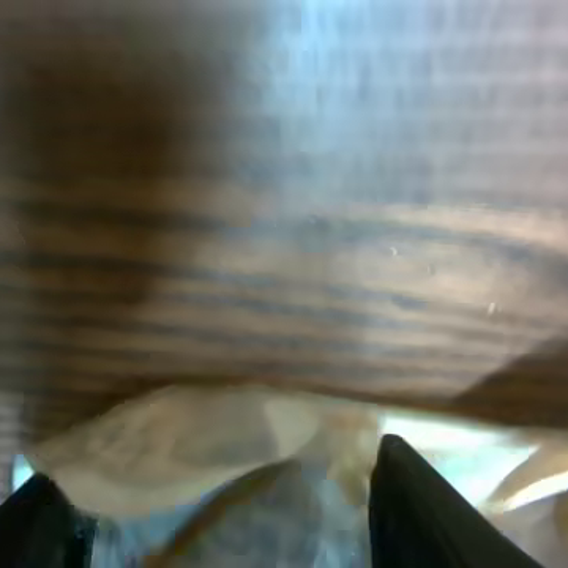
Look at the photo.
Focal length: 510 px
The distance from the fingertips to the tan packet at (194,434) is 0.010 metres.
